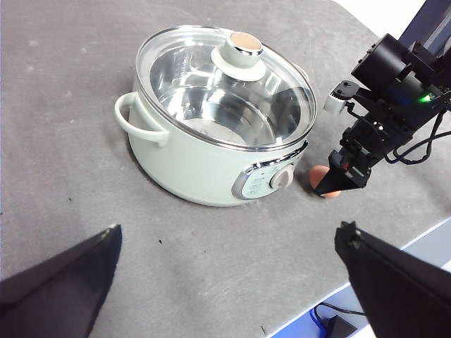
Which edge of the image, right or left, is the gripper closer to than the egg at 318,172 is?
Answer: Left.
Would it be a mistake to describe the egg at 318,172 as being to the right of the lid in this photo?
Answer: No.
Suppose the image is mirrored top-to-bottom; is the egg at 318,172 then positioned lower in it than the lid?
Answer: No.
